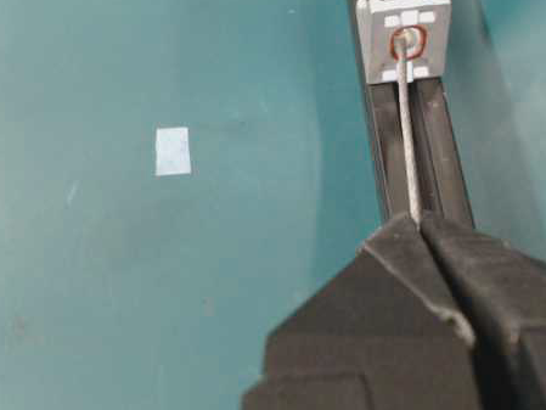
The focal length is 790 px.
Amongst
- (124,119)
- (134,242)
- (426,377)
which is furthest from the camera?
(124,119)

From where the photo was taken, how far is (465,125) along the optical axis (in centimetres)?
24.5

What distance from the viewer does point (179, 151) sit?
0.251 metres

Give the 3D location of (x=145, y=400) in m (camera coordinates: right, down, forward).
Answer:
(-0.034, 0.052, 0.210)

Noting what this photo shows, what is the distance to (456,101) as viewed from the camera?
250 millimetres

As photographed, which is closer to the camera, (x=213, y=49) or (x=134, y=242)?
(x=134, y=242)

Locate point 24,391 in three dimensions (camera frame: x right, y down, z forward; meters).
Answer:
(-0.066, 0.050, 0.215)

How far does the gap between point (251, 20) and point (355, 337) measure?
0.686ft

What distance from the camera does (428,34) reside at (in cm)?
19.3

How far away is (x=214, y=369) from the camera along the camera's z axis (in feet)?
0.696

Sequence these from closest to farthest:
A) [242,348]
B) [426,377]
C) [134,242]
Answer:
[426,377], [242,348], [134,242]

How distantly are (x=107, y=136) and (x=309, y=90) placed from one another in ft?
0.219

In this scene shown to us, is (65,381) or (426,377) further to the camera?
(65,381)

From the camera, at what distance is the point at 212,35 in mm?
275

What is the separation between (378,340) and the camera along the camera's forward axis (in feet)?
0.273

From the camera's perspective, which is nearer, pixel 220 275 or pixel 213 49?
pixel 220 275

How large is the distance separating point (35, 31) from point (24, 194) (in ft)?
0.225

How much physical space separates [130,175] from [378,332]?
0.173m

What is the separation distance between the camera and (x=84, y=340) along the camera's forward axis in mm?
221

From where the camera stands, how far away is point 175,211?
0.239 m

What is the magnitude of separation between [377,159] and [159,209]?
0.073 meters

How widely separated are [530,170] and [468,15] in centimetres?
6.6

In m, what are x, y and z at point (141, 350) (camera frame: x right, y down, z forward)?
(-0.036, 0.040, 0.217)
